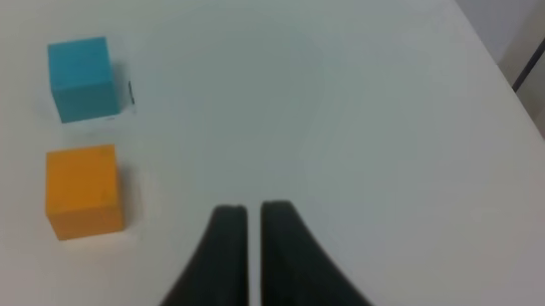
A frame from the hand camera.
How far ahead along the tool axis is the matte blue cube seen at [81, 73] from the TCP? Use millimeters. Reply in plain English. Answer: Looking down the gripper's axis, the fingertips are behind the matte blue cube seen at [81, 73] by 279 millimeters.
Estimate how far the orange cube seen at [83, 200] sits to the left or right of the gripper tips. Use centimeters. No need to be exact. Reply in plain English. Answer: The arm's lateral step to align the jaws with the orange cube seen at [83, 200] is 8 centimeters left.
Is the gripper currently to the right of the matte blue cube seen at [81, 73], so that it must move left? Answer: yes
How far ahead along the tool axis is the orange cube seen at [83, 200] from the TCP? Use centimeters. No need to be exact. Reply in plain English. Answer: The along-axis distance from the fingertips to the orange cube seen at [83, 200] works out to 20 centimeters.
